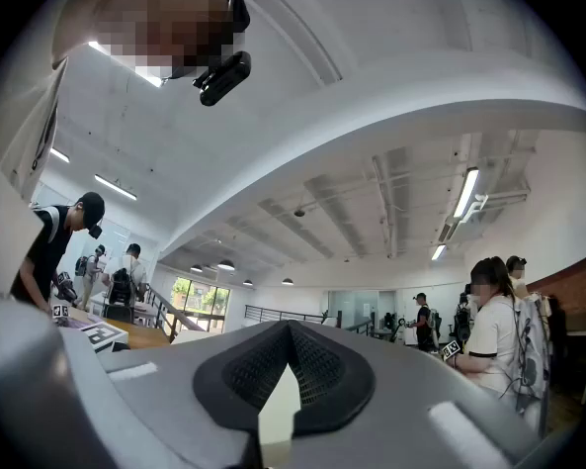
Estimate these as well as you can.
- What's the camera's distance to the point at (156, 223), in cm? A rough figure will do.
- 364 centimetres
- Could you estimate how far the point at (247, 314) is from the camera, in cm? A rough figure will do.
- 769 centimetres
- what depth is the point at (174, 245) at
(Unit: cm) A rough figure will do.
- 304 centimetres
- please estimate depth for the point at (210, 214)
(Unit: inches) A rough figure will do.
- 68 inches
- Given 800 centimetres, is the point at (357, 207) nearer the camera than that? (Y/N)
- Y
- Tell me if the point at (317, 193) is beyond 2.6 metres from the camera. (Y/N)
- Y
